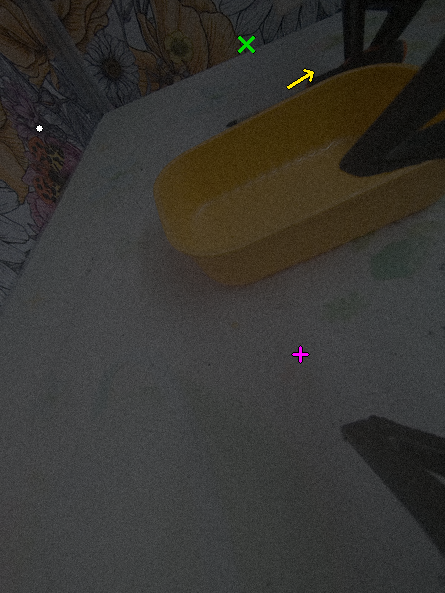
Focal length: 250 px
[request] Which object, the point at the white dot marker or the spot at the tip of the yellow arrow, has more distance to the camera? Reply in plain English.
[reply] The point at the white dot marker, it's more distant.
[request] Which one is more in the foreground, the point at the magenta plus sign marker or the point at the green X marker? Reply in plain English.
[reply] It looks like the point at the magenta plus sign marker is nearer.
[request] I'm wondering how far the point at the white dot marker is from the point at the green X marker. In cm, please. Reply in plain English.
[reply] Somewhere around 48.7 centimeters.
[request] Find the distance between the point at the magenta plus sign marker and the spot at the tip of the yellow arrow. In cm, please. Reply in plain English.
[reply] Somewhere around 47.7 centimeters.
